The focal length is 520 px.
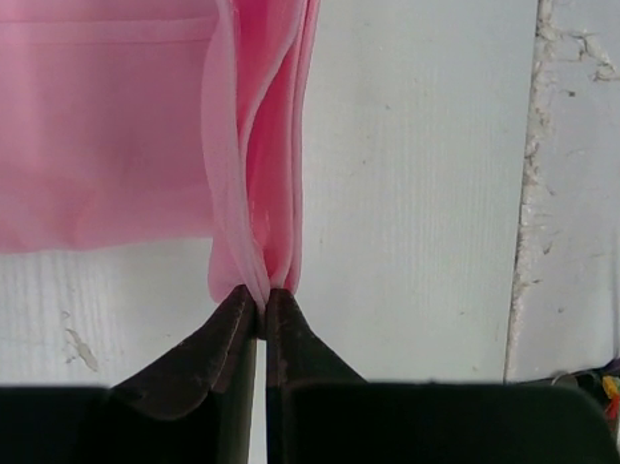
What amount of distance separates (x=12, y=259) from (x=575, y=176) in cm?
36.6

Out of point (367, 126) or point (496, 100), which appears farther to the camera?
point (496, 100)

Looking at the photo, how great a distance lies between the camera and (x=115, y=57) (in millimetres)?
252

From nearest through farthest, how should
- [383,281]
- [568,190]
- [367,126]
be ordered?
[367,126]
[383,281]
[568,190]

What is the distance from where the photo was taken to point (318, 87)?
0.297m

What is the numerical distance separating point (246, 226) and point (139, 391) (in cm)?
6.7

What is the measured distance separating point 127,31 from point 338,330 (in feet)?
0.689

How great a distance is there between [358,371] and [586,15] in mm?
362

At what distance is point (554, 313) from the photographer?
397mm

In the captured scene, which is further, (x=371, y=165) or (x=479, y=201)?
(x=479, y=201)

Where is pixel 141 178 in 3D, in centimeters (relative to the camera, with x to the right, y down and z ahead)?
(-8.8, -2.8, 26.8)

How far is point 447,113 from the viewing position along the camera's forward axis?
332mm

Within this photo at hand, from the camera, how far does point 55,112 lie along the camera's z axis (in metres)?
0.246

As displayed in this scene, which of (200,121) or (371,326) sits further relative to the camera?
(371,326)

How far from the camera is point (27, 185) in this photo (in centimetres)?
24.9

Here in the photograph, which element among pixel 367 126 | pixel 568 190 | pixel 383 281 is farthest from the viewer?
pixel 568 190

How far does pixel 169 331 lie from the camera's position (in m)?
0.291

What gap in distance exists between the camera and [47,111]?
0.245 metres

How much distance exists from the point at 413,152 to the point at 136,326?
0.195m

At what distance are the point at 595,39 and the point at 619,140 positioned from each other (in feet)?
0.249

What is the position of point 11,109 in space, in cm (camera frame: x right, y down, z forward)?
(-14.2, -5.8, 24.0)

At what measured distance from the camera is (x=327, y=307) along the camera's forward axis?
325 millimetres

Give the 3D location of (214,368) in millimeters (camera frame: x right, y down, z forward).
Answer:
(-17, 24, 89)
